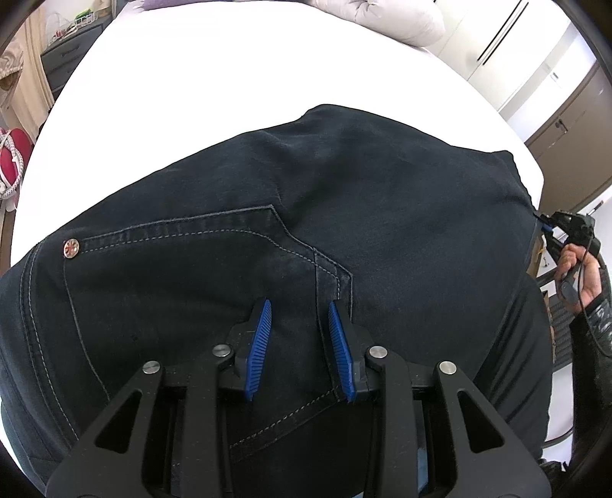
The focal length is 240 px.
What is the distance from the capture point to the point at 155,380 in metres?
0.06

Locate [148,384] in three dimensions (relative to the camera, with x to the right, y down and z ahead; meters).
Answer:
(-0.050, 0.043, 0.057)

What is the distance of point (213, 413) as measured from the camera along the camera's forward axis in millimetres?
49

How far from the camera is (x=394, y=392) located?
0.06m

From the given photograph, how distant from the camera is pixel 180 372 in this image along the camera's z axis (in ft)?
0.23

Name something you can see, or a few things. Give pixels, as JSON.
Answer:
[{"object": "copper rivet", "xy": [72, 247]}, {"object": "white bed", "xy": [199, 77]}]

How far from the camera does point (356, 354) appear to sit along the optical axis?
0.08m

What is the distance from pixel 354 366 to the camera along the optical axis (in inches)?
2.97

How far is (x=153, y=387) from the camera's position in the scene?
0.184 ft

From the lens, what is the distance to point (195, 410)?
49 mm
